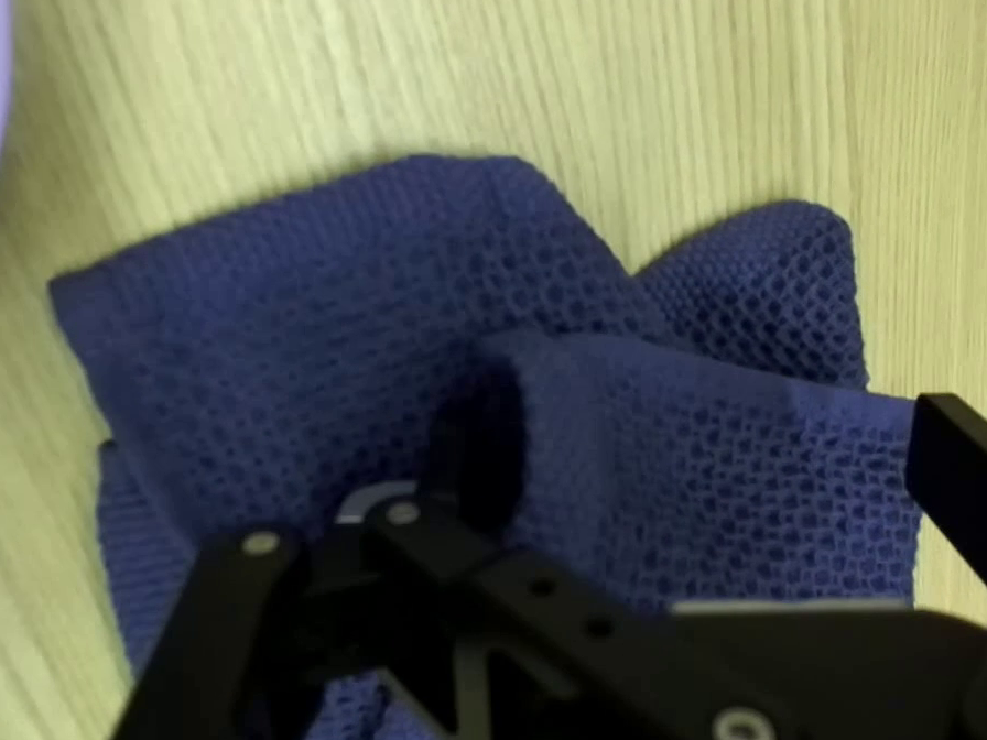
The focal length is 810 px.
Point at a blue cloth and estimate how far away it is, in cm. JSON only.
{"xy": [400, 291], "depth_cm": 15.8}
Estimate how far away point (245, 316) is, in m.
0.15
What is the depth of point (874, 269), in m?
0.24
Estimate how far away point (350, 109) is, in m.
0.16
